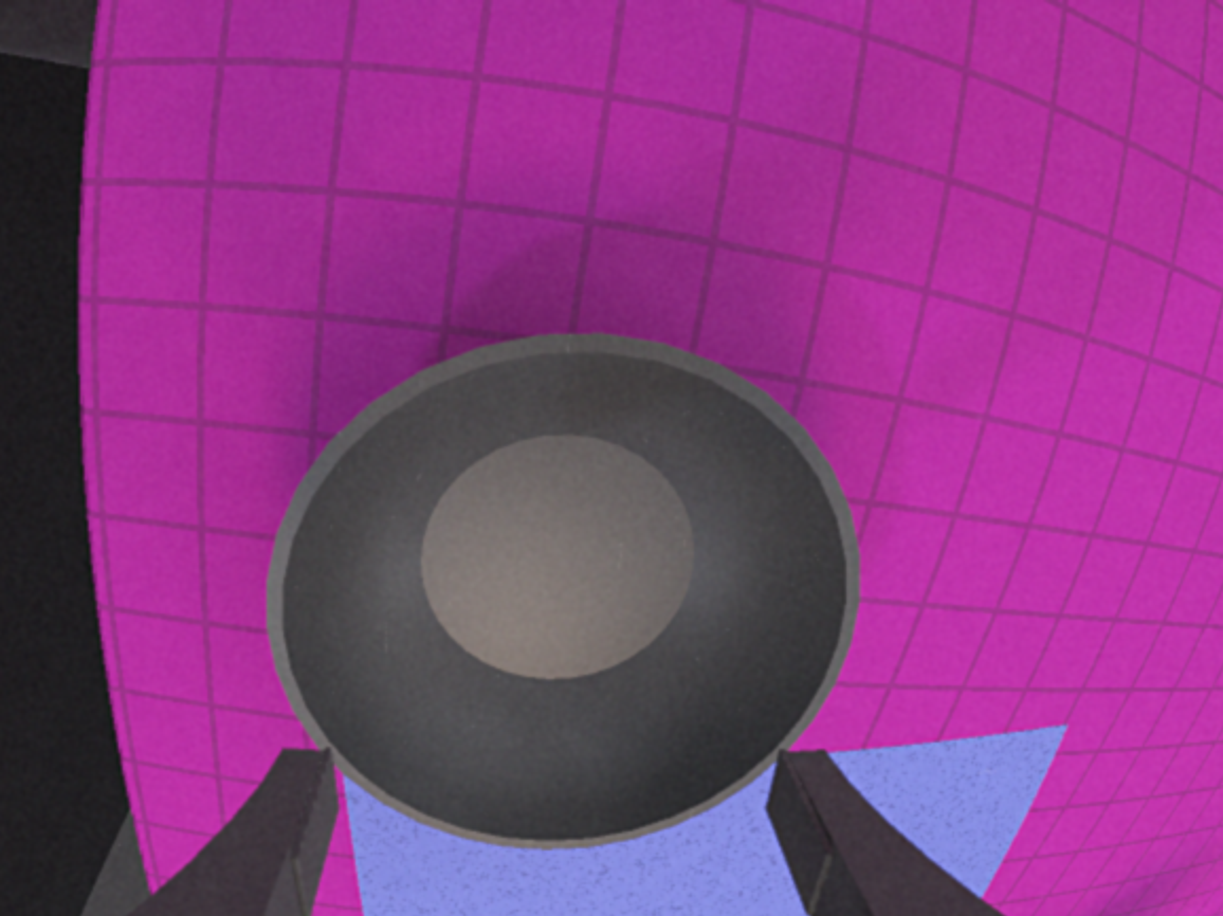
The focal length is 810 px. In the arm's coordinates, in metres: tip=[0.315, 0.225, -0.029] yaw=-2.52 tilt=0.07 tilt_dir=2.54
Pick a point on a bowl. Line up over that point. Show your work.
Bowl: at (563, 591)
Going straight down, the gripper lands at: (534, 566)
Offset right in the image ≈ 0.007 m
Offset up in the image ≈ -0.006 m
Image right, in the arm's axes = (cos(yaw), sin(yaw)) = (cos(-2.52), sin(-2.52)) = (-0.813, -0.582)
Image up, in the arm's axes = (-sin(yaw), cos(yaw)) = (0.582, -0.813)
Move = offset right × image right + offset up × image up = 0.007 × (-0.813, -0.582) + (-0.006) × (0.582, -0.813) = (-0.009, 0.001) m
New position = tip + move = (0.315, 0.225) + (-0.009, 0.001) = (0.306, 0.226) m
Length of the move = √((-0.009)² + 0.001²) = 0.009 m
Lined up to begin with (within 0.02 m)? 0.009 < 0.02, so yes
